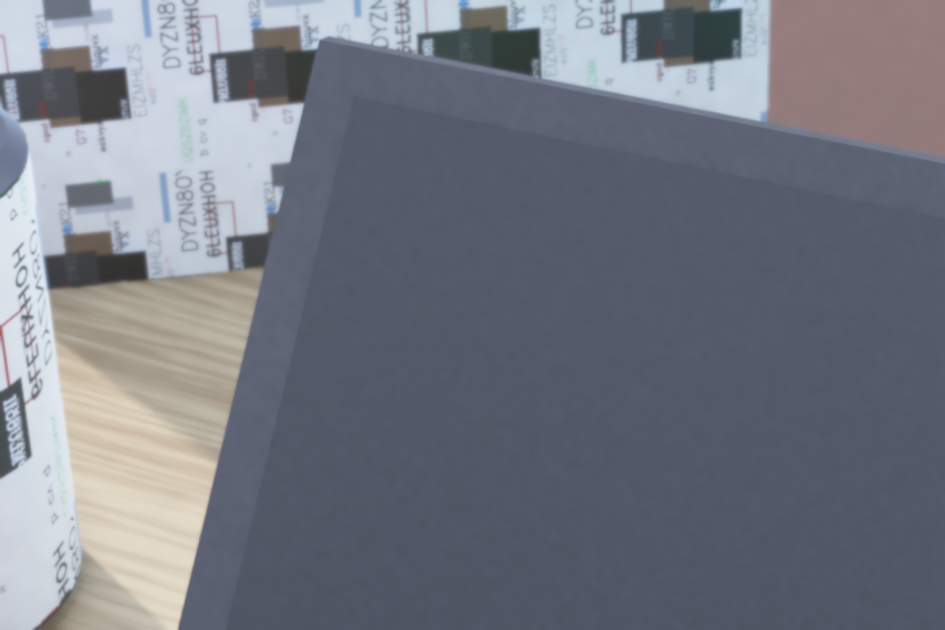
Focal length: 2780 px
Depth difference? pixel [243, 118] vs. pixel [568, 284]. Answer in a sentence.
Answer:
The extra depth of pixel [243, 118] over pixel [568, 284] is 10.9 inches.
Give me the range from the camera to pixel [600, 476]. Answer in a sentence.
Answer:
Pixel [600, 476] is at a depth of 16.8 inches.
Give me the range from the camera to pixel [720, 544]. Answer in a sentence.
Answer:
Relative to the camera, pixel [720, 544] sits at a depth of 16.5 inches.
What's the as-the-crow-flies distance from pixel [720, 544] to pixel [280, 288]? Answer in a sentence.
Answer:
A straight line from pixel [720, 544] to pixel [280, 288] would be 3.4 inches long.
